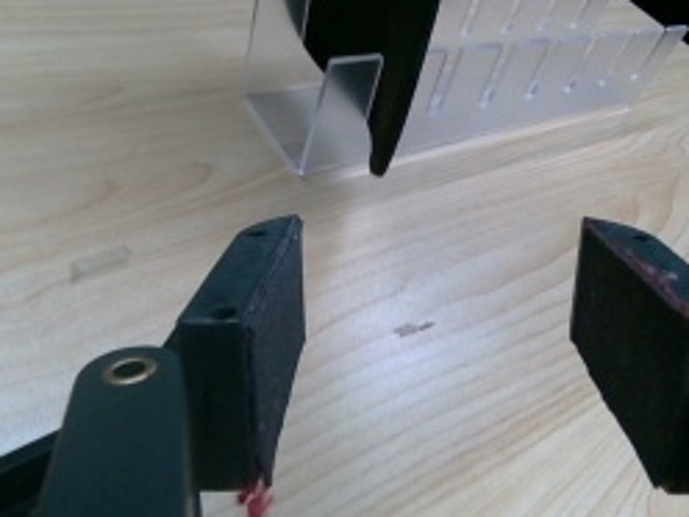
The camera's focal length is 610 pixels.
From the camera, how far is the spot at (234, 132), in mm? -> The spot at (234, 132) sits about 302 millimeters away.
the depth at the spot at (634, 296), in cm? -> Its depth is about 8.3 centimeters.
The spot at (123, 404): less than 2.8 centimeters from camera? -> No
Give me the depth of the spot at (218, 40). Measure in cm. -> It's about 34.9 centimeters away.
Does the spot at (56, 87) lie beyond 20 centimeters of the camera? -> Yes
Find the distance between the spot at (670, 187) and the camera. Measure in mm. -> Roughly 380 millimeters from the viewpoint.
